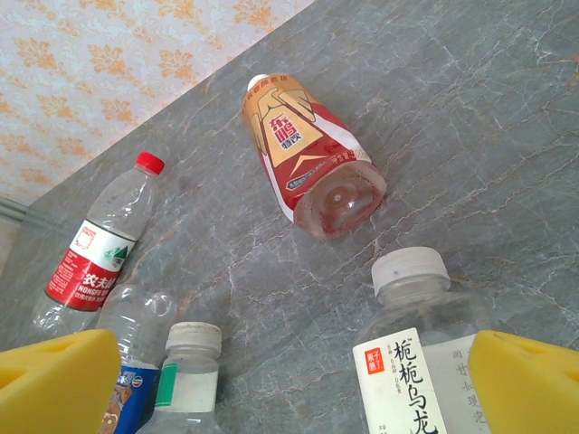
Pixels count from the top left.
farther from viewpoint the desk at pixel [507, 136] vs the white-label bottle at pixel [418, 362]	the desk
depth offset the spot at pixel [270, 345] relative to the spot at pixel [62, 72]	-24.8 cm
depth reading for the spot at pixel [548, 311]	17.6 cm
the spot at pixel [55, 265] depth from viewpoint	54.6 cm
